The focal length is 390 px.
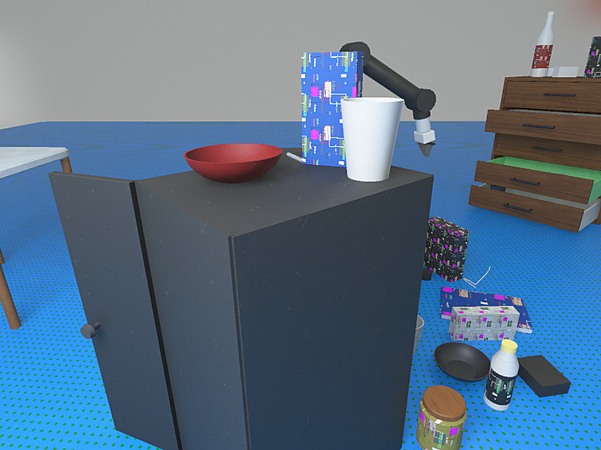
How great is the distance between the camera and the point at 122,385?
75.6 centimetres

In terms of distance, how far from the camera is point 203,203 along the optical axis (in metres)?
0.467

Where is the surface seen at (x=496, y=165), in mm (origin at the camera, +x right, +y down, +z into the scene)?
(972, -297, 1940)

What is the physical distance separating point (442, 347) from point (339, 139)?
68.0 centimetres

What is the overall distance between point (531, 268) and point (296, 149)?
1152mm

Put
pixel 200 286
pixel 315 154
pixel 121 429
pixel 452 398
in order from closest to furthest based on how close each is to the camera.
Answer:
pixel 200 286 → pixel 315 154 → pixel 452 398 → pixel 121 429

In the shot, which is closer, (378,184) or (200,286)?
(200,286)

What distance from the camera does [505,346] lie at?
822 mm

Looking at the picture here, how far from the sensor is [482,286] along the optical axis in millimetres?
1344

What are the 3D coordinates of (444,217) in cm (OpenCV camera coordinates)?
(72.3, -4.0, 196.3)

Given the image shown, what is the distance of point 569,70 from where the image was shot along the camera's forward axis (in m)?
1.883

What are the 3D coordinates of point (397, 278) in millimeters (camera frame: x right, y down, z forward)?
(145, 81, 586)

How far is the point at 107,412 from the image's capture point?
872mm

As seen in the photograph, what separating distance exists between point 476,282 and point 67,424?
126.2cm

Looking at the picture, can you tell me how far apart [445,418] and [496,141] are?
1.791m

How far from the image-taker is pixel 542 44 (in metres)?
1.973

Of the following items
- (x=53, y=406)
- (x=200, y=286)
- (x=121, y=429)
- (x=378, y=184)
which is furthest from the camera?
(x=53, y=406)

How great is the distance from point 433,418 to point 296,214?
1.787 ft

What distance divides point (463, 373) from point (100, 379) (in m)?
0.898

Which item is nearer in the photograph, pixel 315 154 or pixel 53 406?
pixel 315 154

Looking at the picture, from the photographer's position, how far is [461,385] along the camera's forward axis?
0.934 m

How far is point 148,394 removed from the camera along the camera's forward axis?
2.403ft
